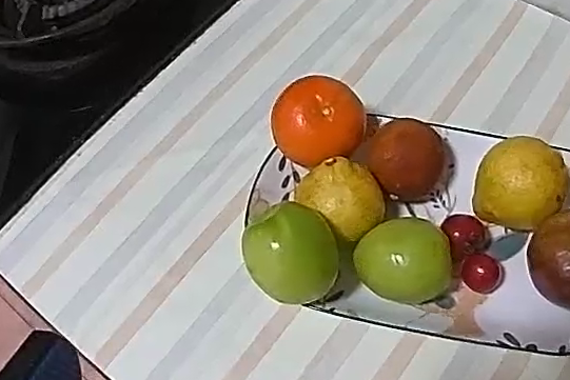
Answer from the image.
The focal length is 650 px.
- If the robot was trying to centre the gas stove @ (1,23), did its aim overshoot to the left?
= no
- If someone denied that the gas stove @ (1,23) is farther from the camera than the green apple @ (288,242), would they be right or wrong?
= wrong
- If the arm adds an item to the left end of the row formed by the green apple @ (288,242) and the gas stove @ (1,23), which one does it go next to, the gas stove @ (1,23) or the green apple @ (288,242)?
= the gas stove
